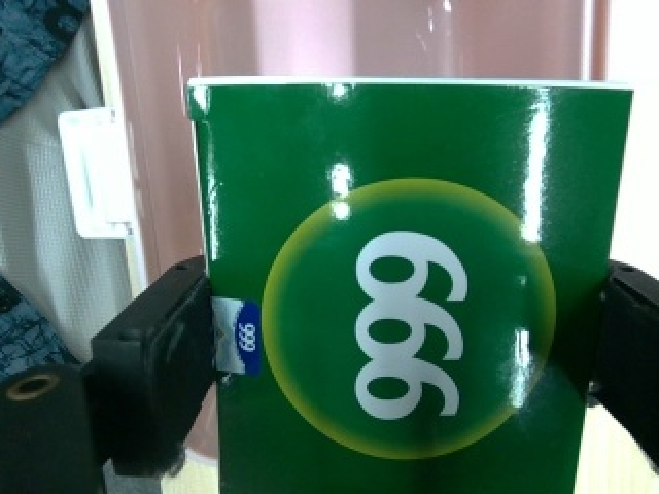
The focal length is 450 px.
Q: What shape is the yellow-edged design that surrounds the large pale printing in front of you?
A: It is a circle.
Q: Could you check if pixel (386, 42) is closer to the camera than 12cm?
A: No.
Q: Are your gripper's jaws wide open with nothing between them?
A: No, there is an object between the jaws.
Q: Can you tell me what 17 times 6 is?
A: 17 times 6 is 102.
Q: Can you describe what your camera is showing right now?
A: A black gripper is holding a glossy green box printed with 999 above a pinkish plastic container with a white latch.
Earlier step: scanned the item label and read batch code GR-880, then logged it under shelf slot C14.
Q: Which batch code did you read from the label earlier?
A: GR-880
